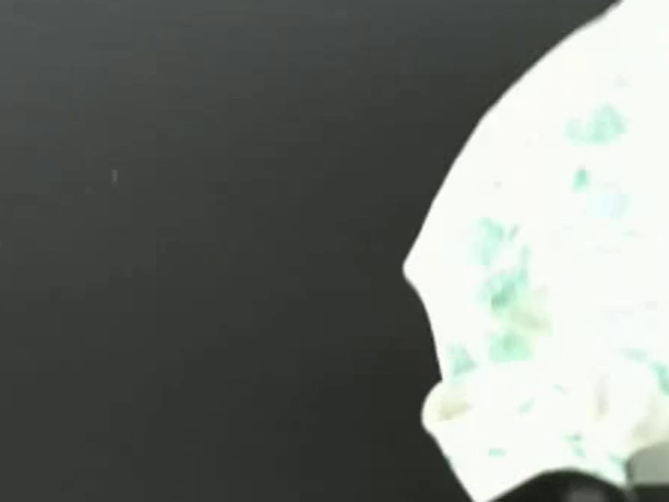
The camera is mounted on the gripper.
### How far off is the point at (301, 465) from whoever took this picture? I need it in cm. Answer in a sentence.
The point at (301, 465) is at a depth of 32.1 centimeters.

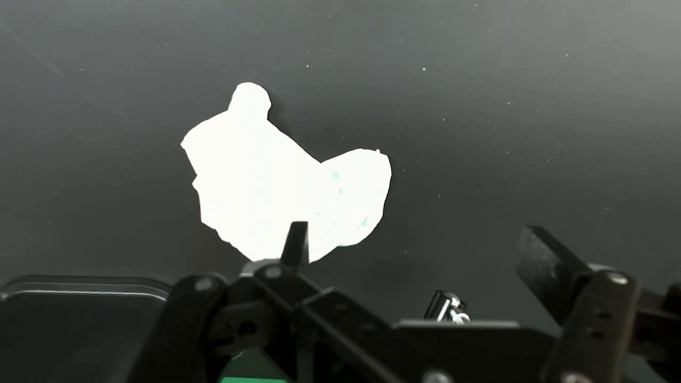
### How far off is the white cloth seen at (271, 181) from whoever took this picture? I need it in cm. Answer in a sentence.
The white cloth seen at (271, 181) is at a depth of 46.1 centimeters.

